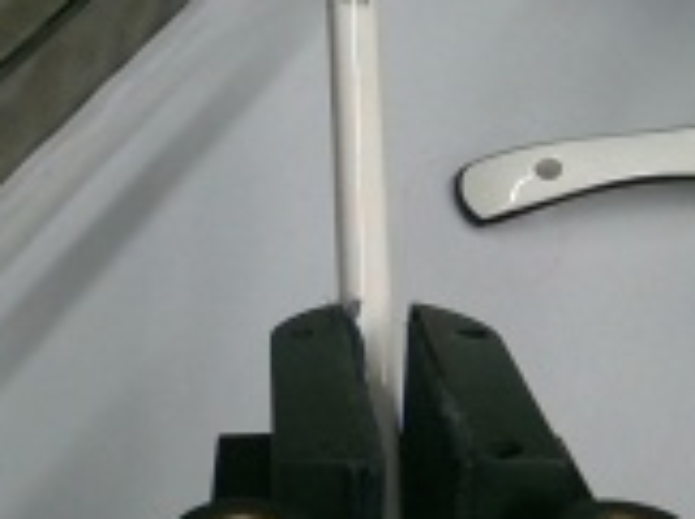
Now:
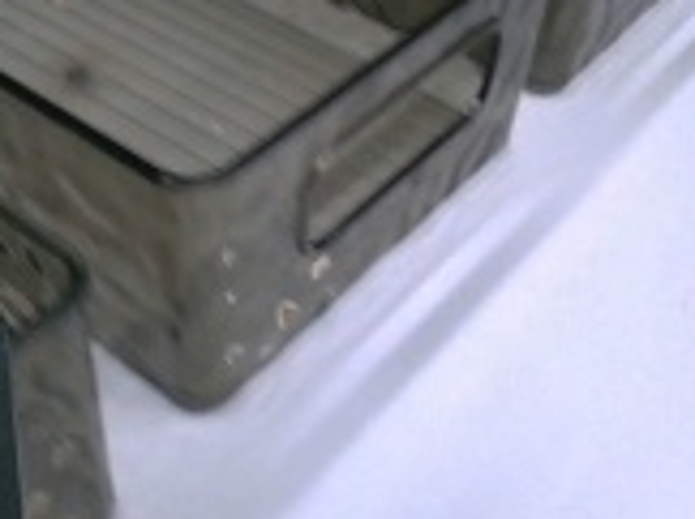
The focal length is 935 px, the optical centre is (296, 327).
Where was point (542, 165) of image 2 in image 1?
[244, 17]
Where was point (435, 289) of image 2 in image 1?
[97, 196]
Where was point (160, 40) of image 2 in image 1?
out of view
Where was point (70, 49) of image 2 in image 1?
out of view
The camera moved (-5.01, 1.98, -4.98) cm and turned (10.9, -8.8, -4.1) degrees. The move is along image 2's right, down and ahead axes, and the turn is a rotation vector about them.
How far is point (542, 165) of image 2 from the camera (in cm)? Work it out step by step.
Same point in image 1: (244, 17)
Lens distortion: small
Corrected for the turn = (244, 17) rotated by (-10.9, 8.8, 4.1) degrees = (403, 206)
Shift in x = 403 − 542 = -139 px
Pixels from centre = 403 − 296 = 107 px
Depth = (focal length × move right − pixels from centre × move ahead) / shift = (935 × (-5.01) − 107 × (-4.98)) / (-139) = (-4684.35 − (-532.86)) / (-139) = -4151.49 / (-139) = 29.9 cm
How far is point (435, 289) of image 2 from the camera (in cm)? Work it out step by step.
Same point in image 1: (97, 196)
Lens distortion: small
Corrected for the turn = (97, 196) rotated by (-10.9, 8.8, 4.1) degrees = (248, 367)
Shift in x = 248 − 435 = -187 px
Pixels from centre = 248 − 296 = -48 px
Depth = (focal length × move right − pixels from centre × move ahead) / shift = (935 × (-5.01) − (-48) × (-4.98)) / (-187) = (-4684.35 − 239.04) / (-187) = -4923.39 / (-187) = 26.3 cm
